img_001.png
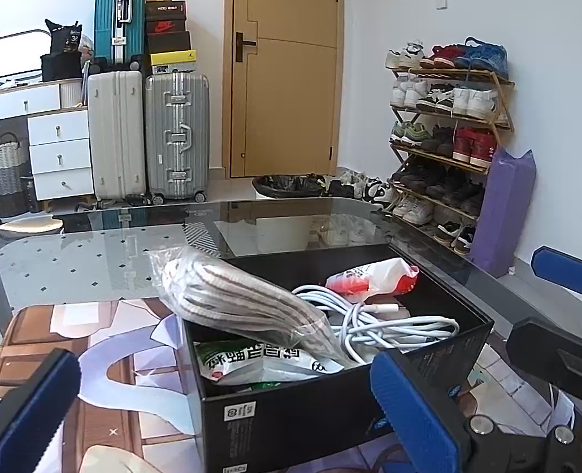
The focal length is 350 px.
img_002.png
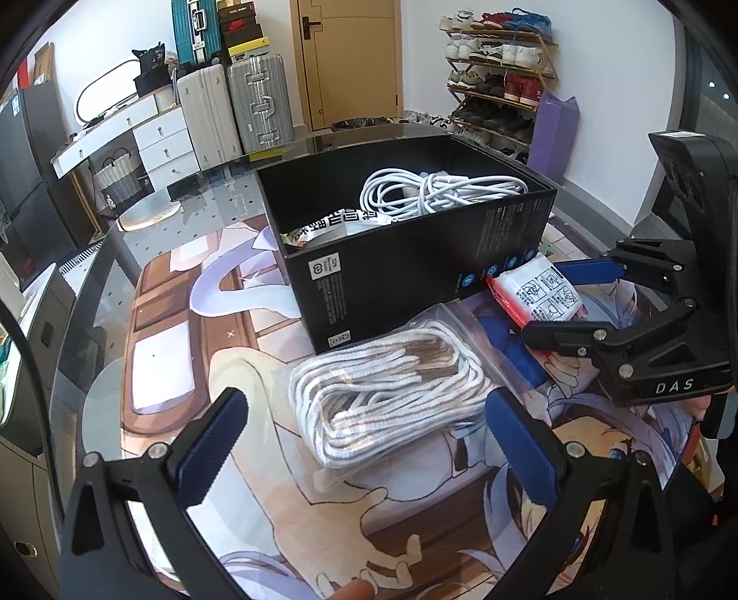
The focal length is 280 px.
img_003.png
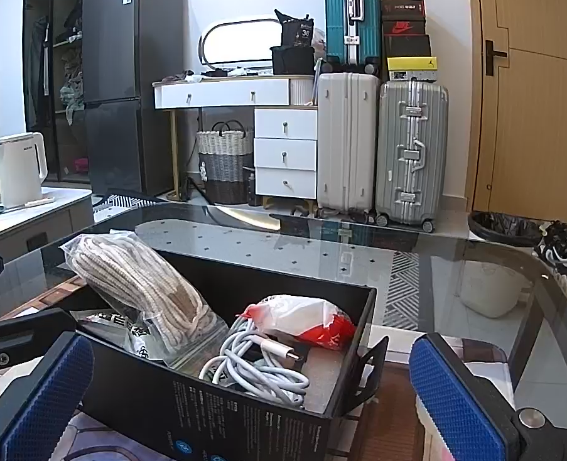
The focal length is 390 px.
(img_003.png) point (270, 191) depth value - 2127 millimeters.
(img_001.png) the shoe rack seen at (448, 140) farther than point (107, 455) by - 1427 millimeters.
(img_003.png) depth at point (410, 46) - 1744 millimeters.
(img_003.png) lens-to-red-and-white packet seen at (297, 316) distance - 209 millimeters.
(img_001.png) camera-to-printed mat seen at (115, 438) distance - 157 millimeters.
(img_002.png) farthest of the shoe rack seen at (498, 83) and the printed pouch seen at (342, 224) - The shoe rack.
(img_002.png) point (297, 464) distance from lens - 120 millimeters.
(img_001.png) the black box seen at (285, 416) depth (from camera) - 137 millimeters.
